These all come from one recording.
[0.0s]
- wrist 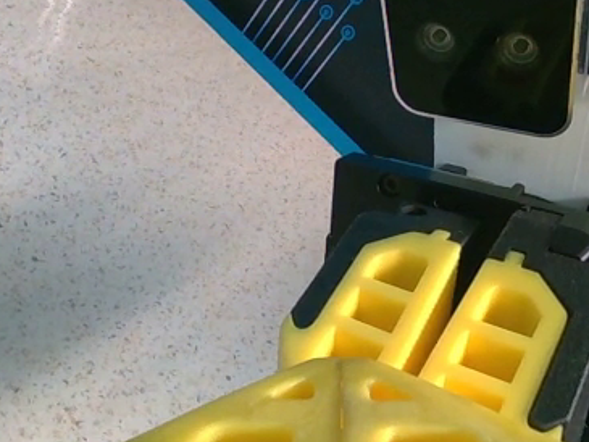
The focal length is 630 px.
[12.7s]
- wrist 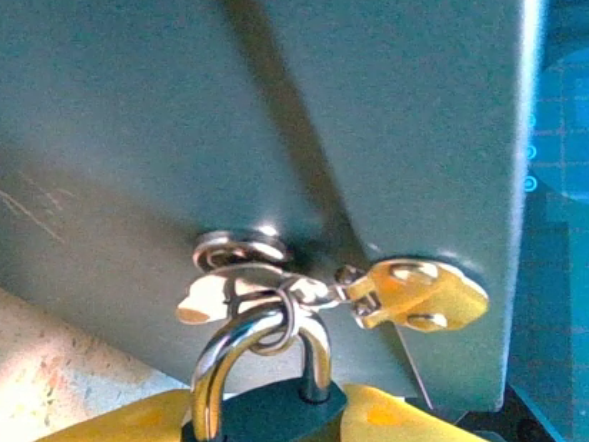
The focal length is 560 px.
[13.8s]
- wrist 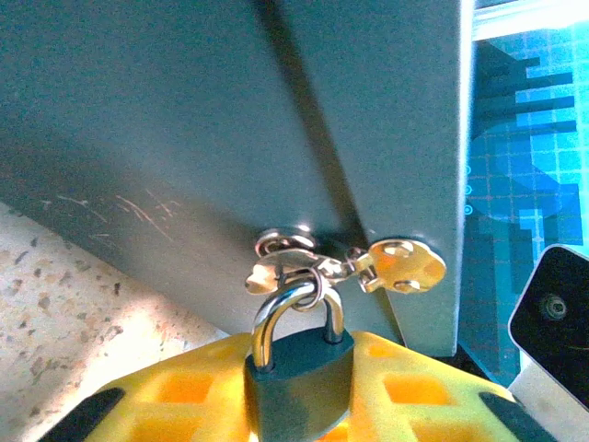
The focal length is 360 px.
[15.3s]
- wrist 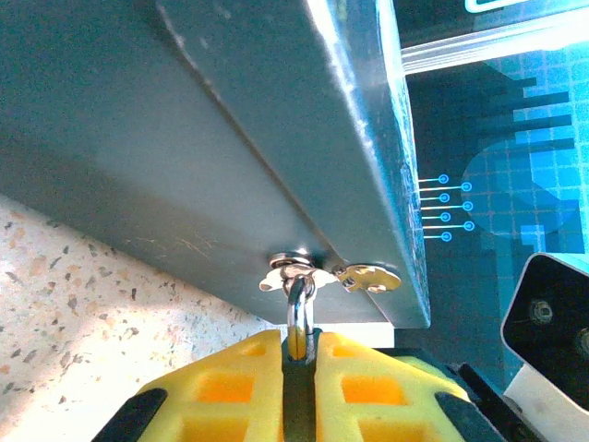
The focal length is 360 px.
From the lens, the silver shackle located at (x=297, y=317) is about 8.4 cm away.
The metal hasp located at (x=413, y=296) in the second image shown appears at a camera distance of 7.3 cm.
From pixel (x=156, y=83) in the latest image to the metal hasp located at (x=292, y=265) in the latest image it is 5.7 cm.
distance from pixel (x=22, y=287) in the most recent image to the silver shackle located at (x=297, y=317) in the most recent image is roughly 6.5 cm
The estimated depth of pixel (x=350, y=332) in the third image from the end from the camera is 10.6 cm.
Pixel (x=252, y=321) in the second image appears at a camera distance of 7.2 cm.
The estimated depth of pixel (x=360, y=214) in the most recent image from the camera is 6.5 cm.
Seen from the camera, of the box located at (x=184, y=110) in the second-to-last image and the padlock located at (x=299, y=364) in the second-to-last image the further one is the padlock.
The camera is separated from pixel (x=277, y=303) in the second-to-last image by 7.2 cm.
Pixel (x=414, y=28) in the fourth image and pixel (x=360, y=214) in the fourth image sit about 74.3 cm from each other.
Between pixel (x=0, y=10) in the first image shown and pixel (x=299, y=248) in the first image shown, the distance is 33.2 cm.
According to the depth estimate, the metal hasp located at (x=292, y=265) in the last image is 9.0 cm from the camera.
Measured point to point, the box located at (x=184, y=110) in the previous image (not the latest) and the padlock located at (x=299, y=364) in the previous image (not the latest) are 5.5 cm apart.
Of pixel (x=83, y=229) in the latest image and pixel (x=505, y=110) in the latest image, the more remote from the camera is pixel (x=505, y=110) in the latest image.
